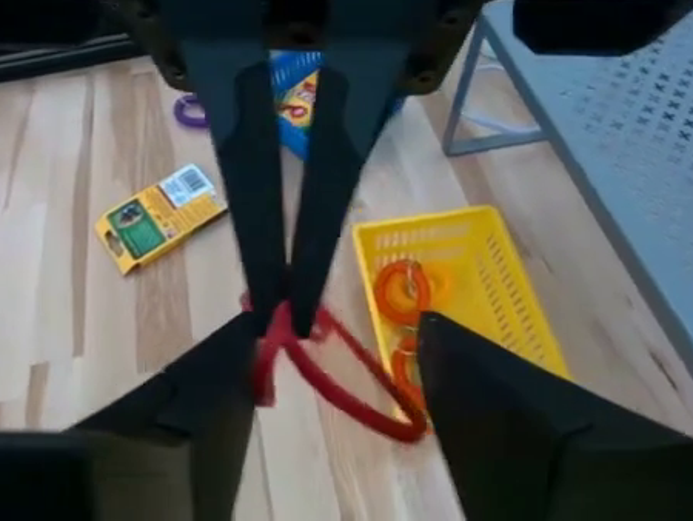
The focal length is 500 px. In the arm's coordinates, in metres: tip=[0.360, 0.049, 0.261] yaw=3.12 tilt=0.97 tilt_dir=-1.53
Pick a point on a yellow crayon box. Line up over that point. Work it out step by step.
Yellow crayon box: at (170, 210)
Going straight down, the gripper lands at: (340, 506)
Gap right in the image ≈ -0.147 m
Gap up in the image ≈ 0.247 m
Image right, in the arm's axes = (cos(yaw), sin(yaw)) = (cos(3.12), sin(3.12)) = (-1.000, 0.022)
Image up, in the arm's axes = (-sin(yaw), cos(yaw)) = (-0.022, -1.000)
Move = gap right × image right + gap up × image up = -0.147 × (-1.000, 0.022) + 0.247 × (-0.022, -1.000) = (0.142, -0.250) m
Goal = tip + move = (0.360, 0.049) + (0.142, -0.250) = (0.502, -0.201) m
Length of the move = √(0.142² + (-0.250)²) = 0.288 m
Lined up to begin with (within 0.02 m)? 0.288 ≥ 0.02, so no
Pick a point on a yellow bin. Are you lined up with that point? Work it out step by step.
Yellow bin: at (461, 244)
Going straight down, the gripper lands at: (340, 506)
Gap right in the image ≈ 0.107 m
Gap up in the image ≈ 0.187 m
Image right, in the arm's axes = (cos(yaw), sin(yaw)) = (cos(3.12), sin(3.12)) = (-1.000, 0.022)
Image up, in the arm's axes = (-sin(yaw), cos(yaw)) = (-0.022, -1.000)
Move = gap right × image right + gap up × image up = 0.107 × (-1.000, 0.022) + 0.187 × (-0.022, -1.000) = (-0.111, -0.185) m
Goal = tip + move = (0.360, 0.049) + (-0.111, -0.185) = (0.249, -0.136) m
Length of the move = √((-0.111)² + (-0.185)²) = 0.216 m
Lined up (within 0.02 m)? 0.216 ≥ 0.02, so no
